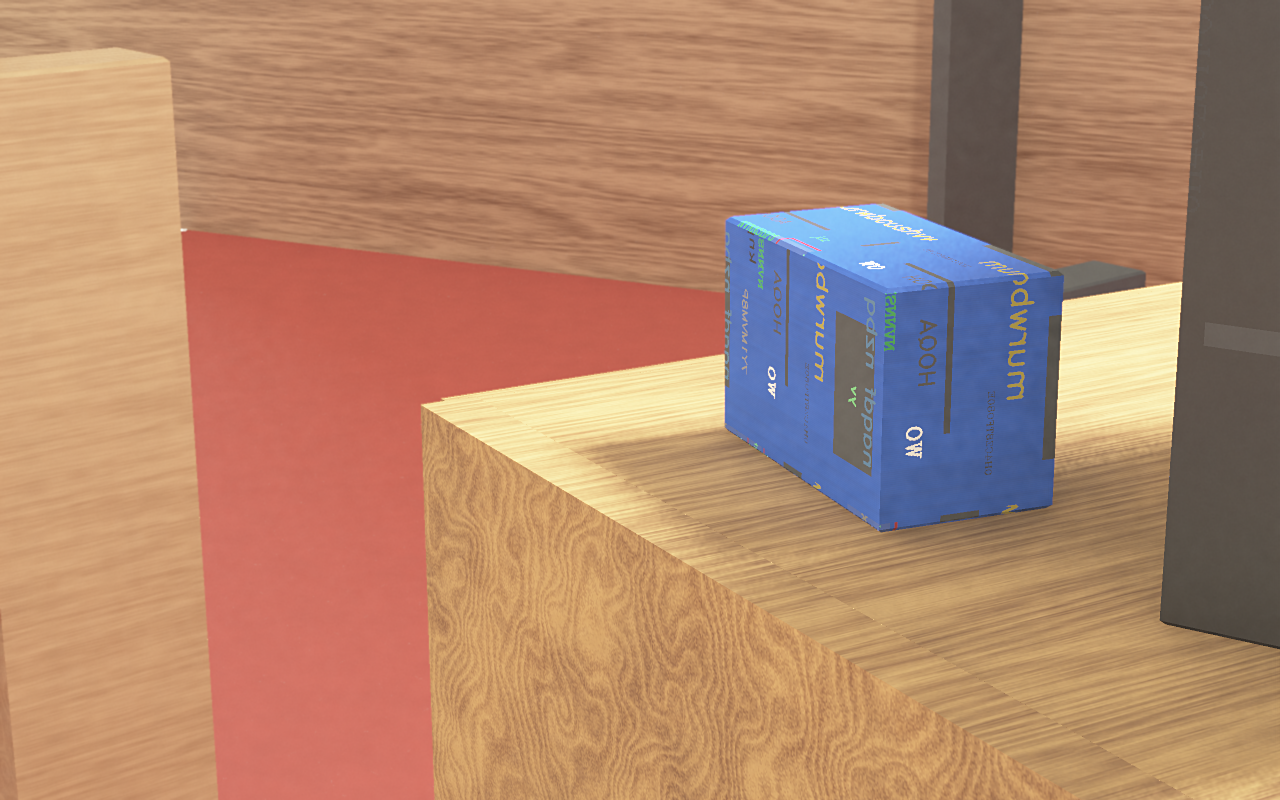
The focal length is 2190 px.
> Kindly provide the distance between the surface at <1263, 97> and the box at <893, 363>.
Approx. 8.9 centimetres
> Find the difference in distance from the camera, the surface at <347, 457> versus the surface at <1166, 757>.
Approx. 334.6 centimetres
> Camera distance of the box at <893, 363>?
Approx. 39.1 centimetres
> What's the camera-distance offset of the surface at <79, 540> beyond the surface at <1038, 610>?
Approx. 150.5 centimetres
